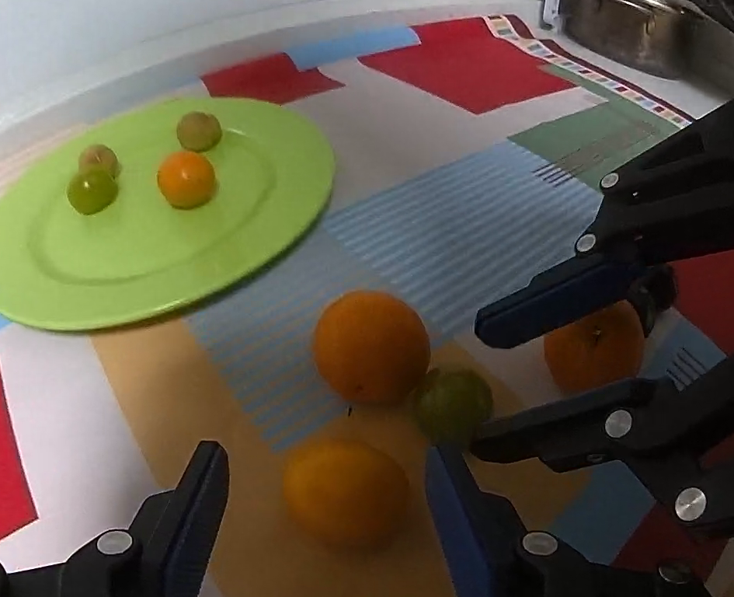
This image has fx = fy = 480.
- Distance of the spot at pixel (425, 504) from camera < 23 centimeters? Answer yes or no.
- yes
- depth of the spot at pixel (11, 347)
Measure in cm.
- 18.2 centimeters
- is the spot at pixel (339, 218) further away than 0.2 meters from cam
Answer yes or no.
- yes
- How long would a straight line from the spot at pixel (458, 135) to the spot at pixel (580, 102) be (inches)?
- 6.6 inches
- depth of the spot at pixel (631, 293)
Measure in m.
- 0.181 meters
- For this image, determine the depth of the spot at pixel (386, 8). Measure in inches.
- 17.4 inches
